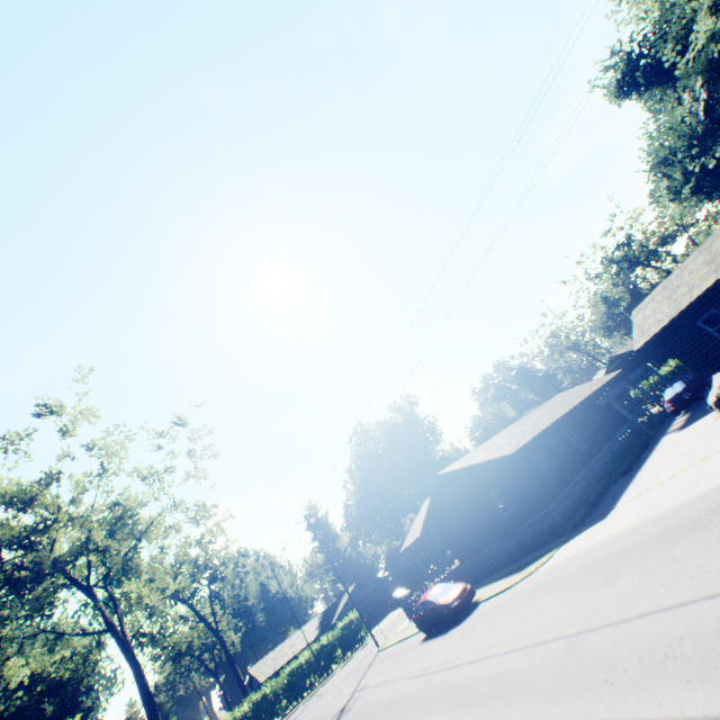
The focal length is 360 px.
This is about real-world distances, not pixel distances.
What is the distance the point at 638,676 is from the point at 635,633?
1.30 meters

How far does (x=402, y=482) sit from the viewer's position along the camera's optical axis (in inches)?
2945

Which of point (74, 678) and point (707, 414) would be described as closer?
point (707, 414)

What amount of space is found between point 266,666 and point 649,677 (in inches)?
2346

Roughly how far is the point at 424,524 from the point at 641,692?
80.4ft

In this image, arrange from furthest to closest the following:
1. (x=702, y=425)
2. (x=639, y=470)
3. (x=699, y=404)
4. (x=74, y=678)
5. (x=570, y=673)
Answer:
(x=74, y=678), (x=699, y=404), (x=639, y=470), (x=702, y=425), (x=570, y=673)

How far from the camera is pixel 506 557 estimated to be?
2077cm

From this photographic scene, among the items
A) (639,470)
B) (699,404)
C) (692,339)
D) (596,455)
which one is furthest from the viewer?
(596,455)

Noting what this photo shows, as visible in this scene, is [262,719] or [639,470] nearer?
[639,470]

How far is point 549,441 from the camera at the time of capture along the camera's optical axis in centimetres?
2539

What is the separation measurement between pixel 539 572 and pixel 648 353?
15018 millimetres

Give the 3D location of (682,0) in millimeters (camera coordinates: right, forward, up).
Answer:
(23418, 26156, 26115)

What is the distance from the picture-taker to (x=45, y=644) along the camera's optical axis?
168 feet

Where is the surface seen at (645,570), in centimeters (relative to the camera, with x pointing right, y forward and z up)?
(723, 912, -535)

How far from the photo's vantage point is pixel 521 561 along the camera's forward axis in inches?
756

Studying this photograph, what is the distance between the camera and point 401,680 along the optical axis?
16.5 m

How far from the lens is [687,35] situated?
29.2m

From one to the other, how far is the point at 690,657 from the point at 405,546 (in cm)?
2854

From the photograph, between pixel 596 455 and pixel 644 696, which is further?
pixel 596 455

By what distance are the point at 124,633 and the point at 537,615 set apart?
78.1 ft

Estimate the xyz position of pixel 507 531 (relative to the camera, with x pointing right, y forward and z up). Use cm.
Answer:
(970, 2361, -1125)

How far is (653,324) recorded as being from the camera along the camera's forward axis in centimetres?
2130

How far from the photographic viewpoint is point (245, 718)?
112ft
